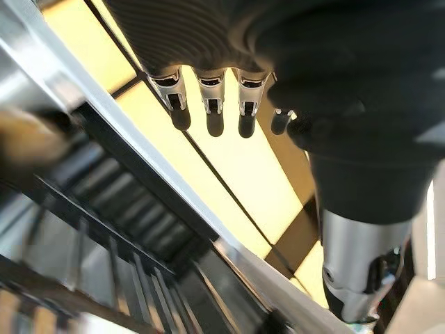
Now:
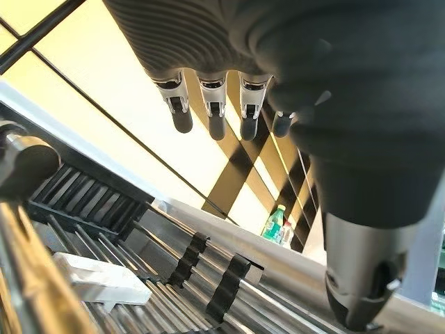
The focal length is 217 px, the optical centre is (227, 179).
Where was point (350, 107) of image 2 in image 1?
on the gripper
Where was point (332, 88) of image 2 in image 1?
on the gripper
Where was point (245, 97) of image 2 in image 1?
on the gripper
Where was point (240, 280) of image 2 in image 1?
out of view
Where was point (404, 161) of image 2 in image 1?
on the gripper
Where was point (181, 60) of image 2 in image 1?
on the gripper
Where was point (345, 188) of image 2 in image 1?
on the gripper
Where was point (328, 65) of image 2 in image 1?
on the gripper
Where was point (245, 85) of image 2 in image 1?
on the gripper
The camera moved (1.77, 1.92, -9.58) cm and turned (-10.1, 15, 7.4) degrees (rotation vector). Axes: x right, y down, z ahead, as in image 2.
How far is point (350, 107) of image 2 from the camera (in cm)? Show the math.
Same point in image 1: it moves with the camera, so can't triangulate
Estimated depth: about 5.3 cm
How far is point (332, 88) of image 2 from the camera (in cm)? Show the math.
Same point in image 1: it moves with the camera, so can't triangulate
Estimated depth: about 5.3 cm
